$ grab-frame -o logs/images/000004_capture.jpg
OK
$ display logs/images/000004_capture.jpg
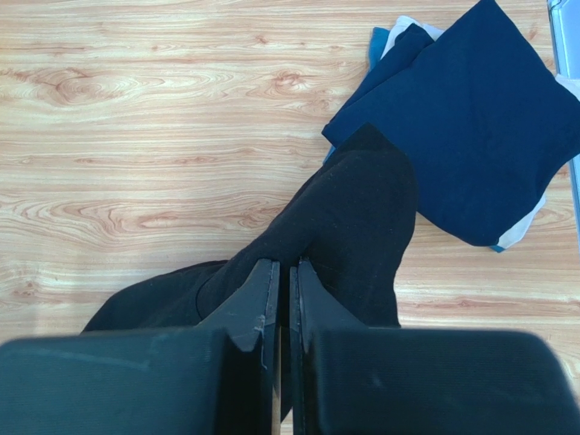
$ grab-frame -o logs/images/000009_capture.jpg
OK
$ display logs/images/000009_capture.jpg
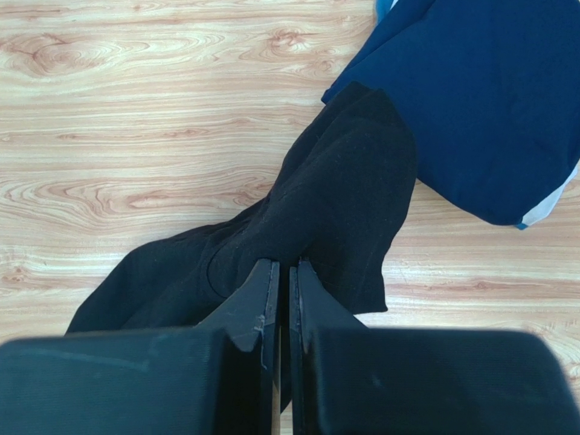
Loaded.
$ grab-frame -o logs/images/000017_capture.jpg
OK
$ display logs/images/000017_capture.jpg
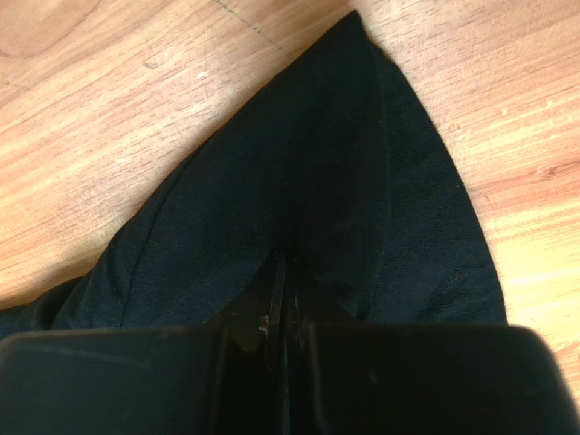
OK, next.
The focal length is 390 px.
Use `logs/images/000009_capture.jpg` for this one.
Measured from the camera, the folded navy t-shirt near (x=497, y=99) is 35.7 centimeters away.
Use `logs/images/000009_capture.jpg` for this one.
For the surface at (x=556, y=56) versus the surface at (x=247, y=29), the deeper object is the surface at (x=247, y=29).
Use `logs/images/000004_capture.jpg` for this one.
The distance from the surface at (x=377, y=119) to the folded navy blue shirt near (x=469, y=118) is 9.6 centimeters.
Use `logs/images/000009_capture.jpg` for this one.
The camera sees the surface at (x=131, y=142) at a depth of 46.9 centimeters.
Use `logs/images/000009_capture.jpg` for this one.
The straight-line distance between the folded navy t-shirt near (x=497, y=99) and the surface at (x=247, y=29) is 29.5 centimeters.
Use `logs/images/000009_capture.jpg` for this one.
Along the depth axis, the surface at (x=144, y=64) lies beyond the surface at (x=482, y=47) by 11.6 centimeters.
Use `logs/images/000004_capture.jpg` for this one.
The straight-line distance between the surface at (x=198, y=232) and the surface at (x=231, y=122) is 15.3 centimeters.
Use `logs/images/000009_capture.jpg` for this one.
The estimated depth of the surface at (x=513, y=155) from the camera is 35.0 centimeters.
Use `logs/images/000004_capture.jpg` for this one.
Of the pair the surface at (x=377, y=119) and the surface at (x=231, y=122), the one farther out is the surface at (x=231, y=122).
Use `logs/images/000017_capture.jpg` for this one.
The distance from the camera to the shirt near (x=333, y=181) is 12.4 centimeters.
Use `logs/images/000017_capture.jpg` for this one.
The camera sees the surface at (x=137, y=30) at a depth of 10.3 centimeters.
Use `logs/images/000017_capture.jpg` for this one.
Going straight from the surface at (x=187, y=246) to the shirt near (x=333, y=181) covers 5.8 centimeters.
